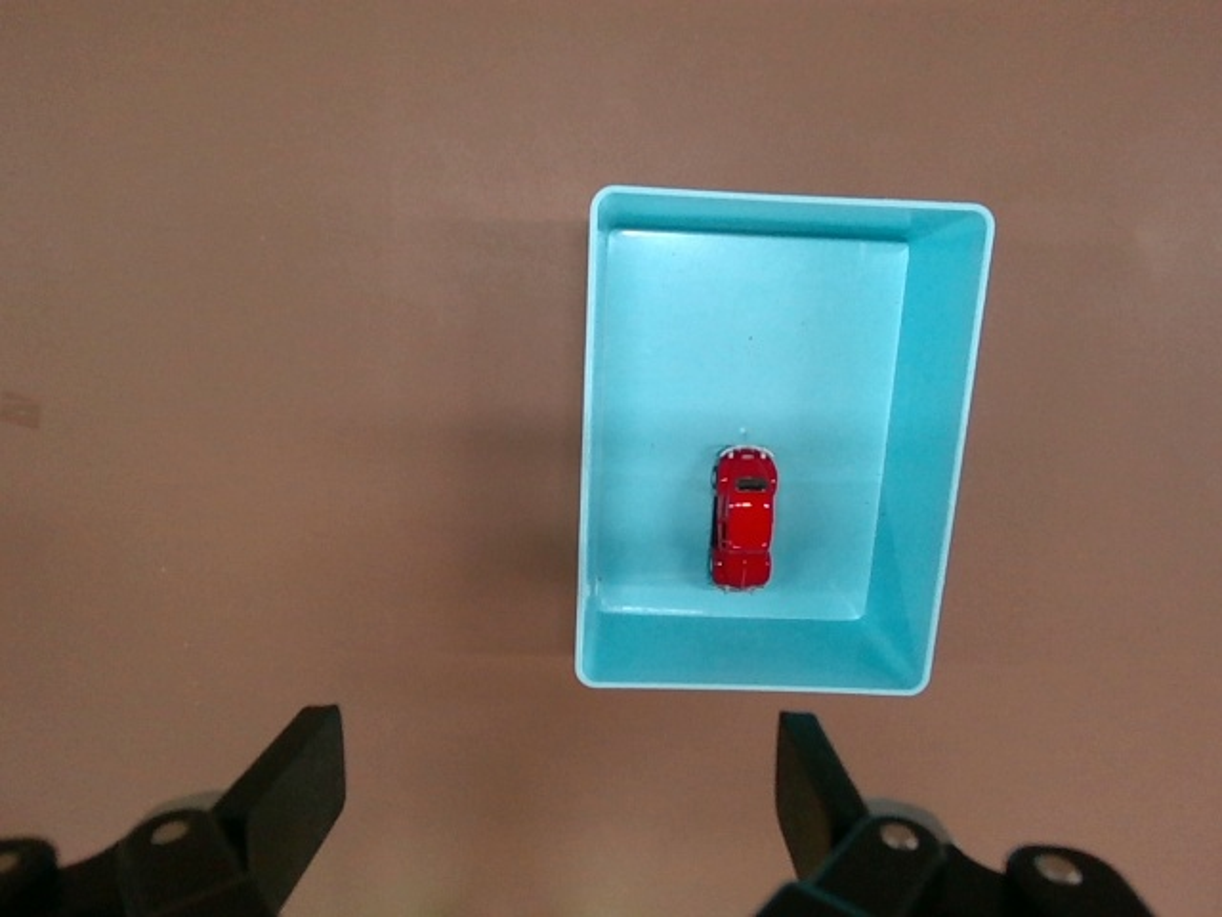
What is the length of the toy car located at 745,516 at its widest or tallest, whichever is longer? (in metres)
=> 0.101
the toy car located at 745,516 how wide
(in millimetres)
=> 42
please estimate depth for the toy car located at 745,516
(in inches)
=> 19.9
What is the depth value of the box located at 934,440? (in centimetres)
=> 49.0
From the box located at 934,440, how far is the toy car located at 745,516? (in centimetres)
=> 13.5
